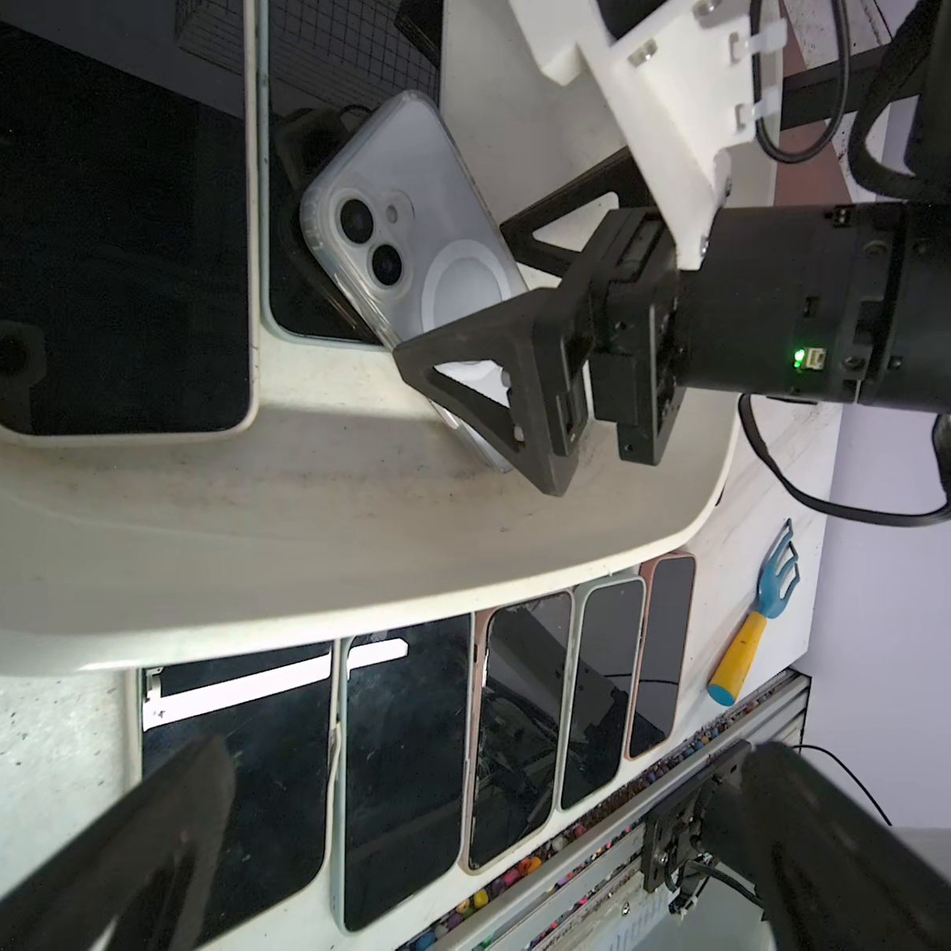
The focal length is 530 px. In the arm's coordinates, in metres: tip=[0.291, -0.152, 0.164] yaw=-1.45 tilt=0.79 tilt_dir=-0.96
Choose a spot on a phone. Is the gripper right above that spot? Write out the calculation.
Phone: at (523, 632)
Going straight down, the gripper lands at: (325, 640)
Error right in the image ≈ 0.154 m
Error up in the image ≈ -0.067 m
Image right, in the arm's axes = (cos(yaw), sin(yaw)) = (cos(-1.45), sin(-1.45)) = (0.121, -0.993)
Image up, in the arm's axes = (-sin(yaw), cos(yaw)) = (0.993, 0.121)
Move = error right × image right + error up × image up = 0.154 × (0.121, -0.993) + (-0.067) × (0.993, 0.121) = (-0.048, -0.161) m
New position = tip + move = (0.291, -0.152) + (-0.048, -0.161) = (0.243, -0.313) m
Distance to move = √((-0.048)² + (-0.161)²) = 0.168 m
Lined up (within 0.02 m)? 0.168 ≥ 0.02, so no
